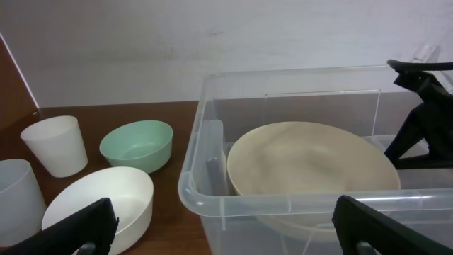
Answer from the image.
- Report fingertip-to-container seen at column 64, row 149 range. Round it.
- ~14 inches
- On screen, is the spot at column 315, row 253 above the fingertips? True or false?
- false
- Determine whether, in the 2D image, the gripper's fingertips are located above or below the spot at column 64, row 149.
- below
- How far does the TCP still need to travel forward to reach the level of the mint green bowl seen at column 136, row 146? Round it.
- ~12 inches
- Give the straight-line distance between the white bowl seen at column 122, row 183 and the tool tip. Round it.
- ~10 inches
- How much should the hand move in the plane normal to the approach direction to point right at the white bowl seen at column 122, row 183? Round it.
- left by 6 inches, down by 5 inches
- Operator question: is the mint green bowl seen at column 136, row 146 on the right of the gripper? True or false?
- false
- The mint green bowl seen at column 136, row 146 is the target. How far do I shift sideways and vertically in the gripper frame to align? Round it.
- left by 7 inches, down by 6 inches
